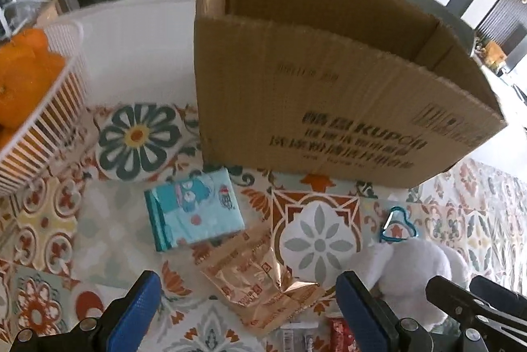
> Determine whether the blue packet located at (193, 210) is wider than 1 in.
yes
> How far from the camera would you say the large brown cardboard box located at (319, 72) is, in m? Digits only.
0.111
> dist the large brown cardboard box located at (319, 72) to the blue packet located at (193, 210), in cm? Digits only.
13.2
